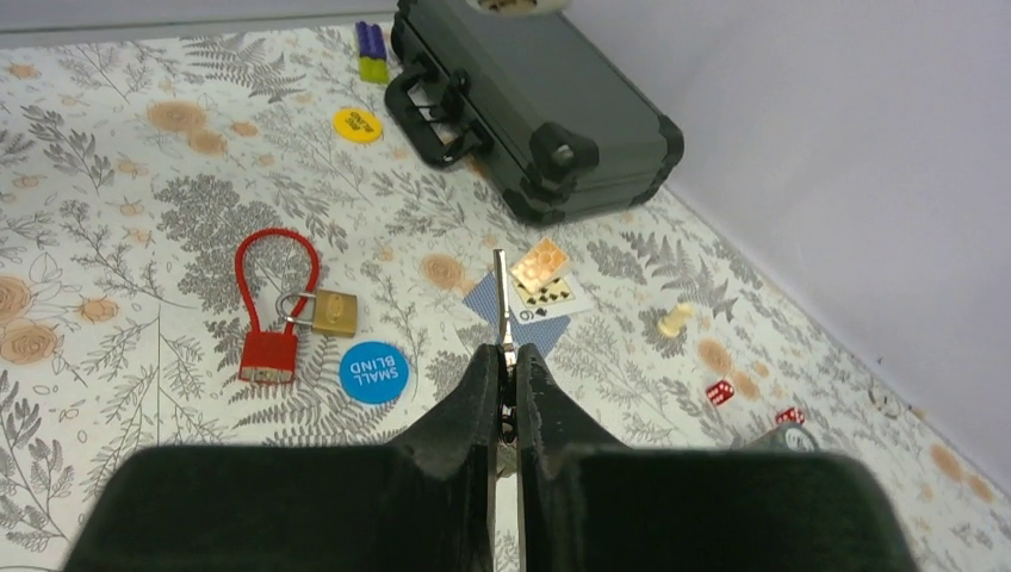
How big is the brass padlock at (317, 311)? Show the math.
Physical span: about 5.9 cm
Edges: (276, 308), (356, 315)
Span in pixels = sqrt((356 - 276)^2 + (315 - 308)^2) = 80 px
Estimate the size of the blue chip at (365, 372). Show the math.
Physical span: about 4.8 cm
Edges: (340, 372), (408, 372)
Span in pixels = 408 - 340 = 68 px
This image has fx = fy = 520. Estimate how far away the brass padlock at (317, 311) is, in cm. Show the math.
Depth = focal length * physical span / span in pixels = 520 * 5.9 / 80 = 38.4 cm
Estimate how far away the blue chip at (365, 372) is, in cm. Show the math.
Depth = focal length * physical span / span in pixels = 520 * 4.8 / 68 = 36.7 cm
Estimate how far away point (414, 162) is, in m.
0.539
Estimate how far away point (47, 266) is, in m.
0.345
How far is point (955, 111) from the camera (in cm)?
48.8
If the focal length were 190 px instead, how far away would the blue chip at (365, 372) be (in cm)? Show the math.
Depth = focal length * physical span / span in pixels = 190 * 4.8 / 68 = 13.4 cm
